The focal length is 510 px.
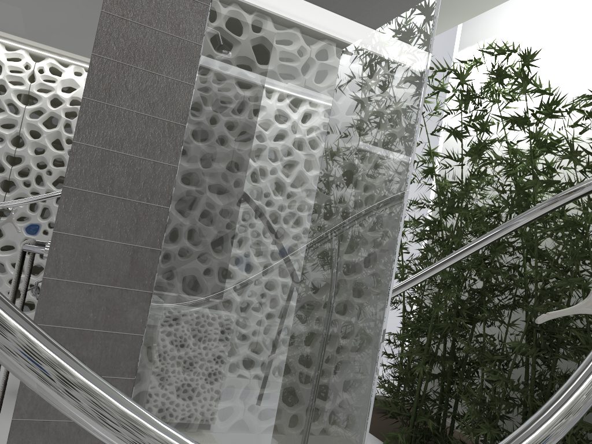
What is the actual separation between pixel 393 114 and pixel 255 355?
40.3 inches

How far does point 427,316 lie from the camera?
15.8 ft

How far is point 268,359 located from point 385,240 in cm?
62

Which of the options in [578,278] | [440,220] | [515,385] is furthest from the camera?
[440,220]

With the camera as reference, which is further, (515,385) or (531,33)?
(531,33)

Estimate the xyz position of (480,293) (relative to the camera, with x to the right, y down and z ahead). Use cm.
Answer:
(158, 62, 440)

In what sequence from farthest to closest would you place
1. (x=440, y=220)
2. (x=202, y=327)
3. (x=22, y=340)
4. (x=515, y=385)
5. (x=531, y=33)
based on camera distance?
(x=531, y=33), (x=440, y=220), (x=515, y=385), (x=202, y=327), (x=22, y=340)

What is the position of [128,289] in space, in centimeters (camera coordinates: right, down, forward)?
(-51, 20, 155)

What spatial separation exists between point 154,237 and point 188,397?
1.72 feet

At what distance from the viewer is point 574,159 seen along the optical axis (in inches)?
133

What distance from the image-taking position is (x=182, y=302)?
5.34ft

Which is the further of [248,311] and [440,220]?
[440,220]

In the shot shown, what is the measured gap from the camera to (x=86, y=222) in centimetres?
151

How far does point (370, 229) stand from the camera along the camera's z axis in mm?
1917

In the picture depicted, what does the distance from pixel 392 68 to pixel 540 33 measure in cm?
430

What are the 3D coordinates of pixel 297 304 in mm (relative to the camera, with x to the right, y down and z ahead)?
(5, 290, 1793)

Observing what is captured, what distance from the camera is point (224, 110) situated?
168 centimetres

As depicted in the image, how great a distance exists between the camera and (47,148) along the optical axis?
5667 millimetres

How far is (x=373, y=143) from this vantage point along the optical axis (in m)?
1.92

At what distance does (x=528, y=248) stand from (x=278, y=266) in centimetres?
318

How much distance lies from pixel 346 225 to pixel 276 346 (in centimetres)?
50

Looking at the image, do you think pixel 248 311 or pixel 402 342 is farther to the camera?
pixel 402 342

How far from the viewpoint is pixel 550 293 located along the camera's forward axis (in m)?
3.88
